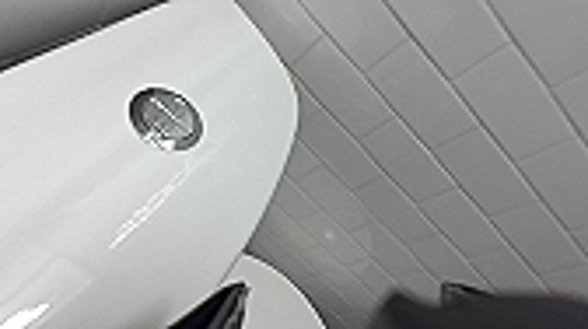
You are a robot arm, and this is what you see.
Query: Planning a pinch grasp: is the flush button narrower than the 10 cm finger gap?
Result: Yes
